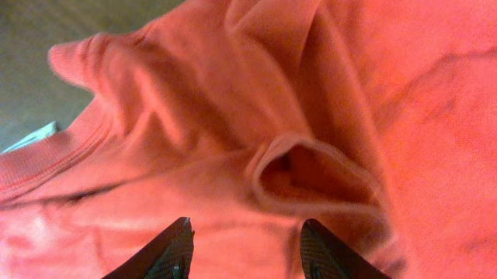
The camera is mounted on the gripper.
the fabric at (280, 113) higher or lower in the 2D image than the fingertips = higher
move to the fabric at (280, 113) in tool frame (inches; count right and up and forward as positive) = (+1, +1, +2)
